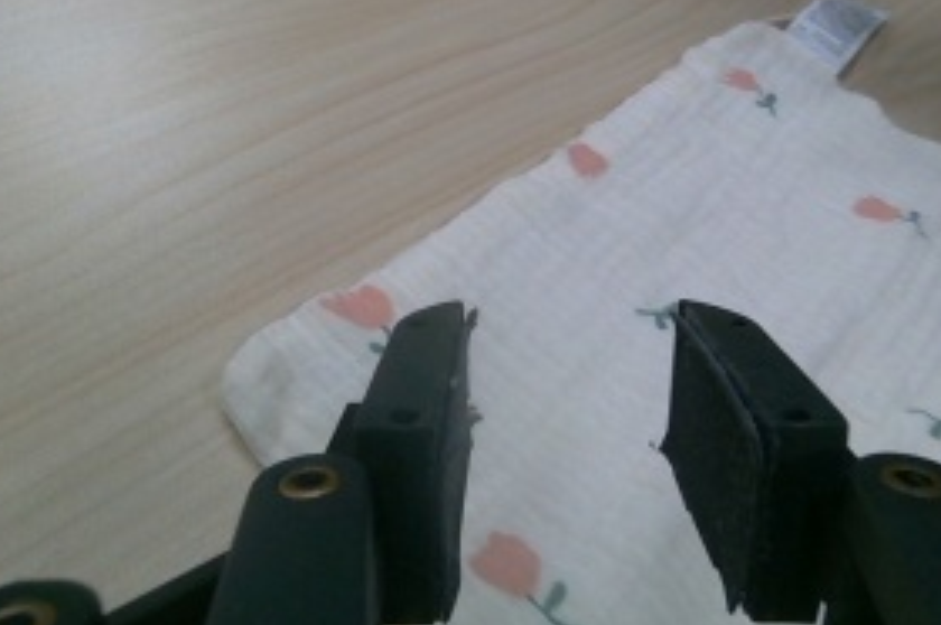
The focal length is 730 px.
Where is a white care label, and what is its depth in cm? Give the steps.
Location: (835, 25)
Edges: (815, 4), (861, 43)
Size in the image = sqrt((861 - 815)^2 + (43 - 4)^2) = 60 px
Physical size ≈ 3.0 cm
Distance = focal length * physical size / size in the image = 730 * 3.0 / 60 = 36.5 cm
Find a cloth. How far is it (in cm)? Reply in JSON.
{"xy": [744, 196], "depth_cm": 25.1}
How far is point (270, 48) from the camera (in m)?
0.244
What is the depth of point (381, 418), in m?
0.076
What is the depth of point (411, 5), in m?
0.277
